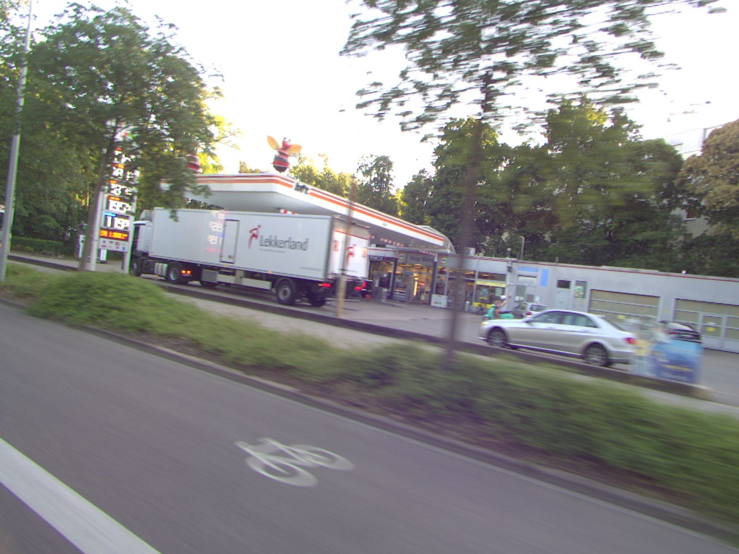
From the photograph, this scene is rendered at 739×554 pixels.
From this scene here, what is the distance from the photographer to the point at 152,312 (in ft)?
30.2

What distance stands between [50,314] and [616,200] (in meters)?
11.0

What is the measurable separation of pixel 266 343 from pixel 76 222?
54832 mm

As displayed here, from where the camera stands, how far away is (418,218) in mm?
52923

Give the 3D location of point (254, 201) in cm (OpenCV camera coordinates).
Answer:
(-542, -345, 2203)

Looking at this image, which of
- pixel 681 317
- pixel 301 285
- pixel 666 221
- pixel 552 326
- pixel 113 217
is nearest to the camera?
pixel 552 326

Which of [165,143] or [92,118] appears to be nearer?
[92,118]

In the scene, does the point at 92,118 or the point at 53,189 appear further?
the point at 53,189

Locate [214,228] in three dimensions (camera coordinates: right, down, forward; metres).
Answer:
(-7.30, -2.18, 22.17)

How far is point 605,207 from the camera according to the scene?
678cm

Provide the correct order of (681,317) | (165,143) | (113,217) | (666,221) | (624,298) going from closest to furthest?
(165,143)
(113,217)
(681,317)
(624,298)
(666,221)

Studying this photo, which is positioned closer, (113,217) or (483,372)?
(483,372)

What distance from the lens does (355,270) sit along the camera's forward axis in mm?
19510

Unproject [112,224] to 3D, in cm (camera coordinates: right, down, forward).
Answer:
(-1162, -228, 2160)

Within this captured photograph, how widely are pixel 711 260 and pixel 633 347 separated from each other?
1627 inches

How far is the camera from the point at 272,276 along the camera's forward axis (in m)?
21.0

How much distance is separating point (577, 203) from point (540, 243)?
1988 inches

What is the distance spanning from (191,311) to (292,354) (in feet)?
12.2

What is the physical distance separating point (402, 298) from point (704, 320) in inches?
806

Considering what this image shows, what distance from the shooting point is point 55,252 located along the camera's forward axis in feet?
144

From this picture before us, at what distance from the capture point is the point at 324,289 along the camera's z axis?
19.0 m

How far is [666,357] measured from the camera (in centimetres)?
926

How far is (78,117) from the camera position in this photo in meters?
11.1
